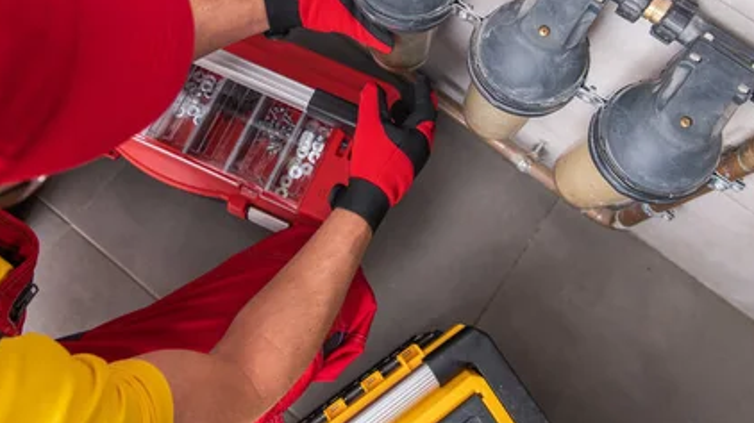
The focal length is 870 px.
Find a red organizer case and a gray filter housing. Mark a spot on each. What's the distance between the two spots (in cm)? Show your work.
Red organizer case: pixel (247, 184), depth ≈ 125.7 cm
Gray filter housing: pixel (542, 34), depth ≈ 91.6 cm
Gap in the image plane ≈ 40.6 cm
Depth gap = 125.7 − 91.6 = 34.1 cm
Straight-line distance = √(gap in the image plane² + depth gap²) = √(40.6² + 34.1²) = 53.0 cm
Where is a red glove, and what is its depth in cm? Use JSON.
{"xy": [386, 150], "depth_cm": 115.5}
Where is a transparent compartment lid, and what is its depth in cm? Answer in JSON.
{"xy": [243, 132], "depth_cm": 127.9}
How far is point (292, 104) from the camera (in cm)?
127.4
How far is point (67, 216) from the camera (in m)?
1.422
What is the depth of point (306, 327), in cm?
97.2
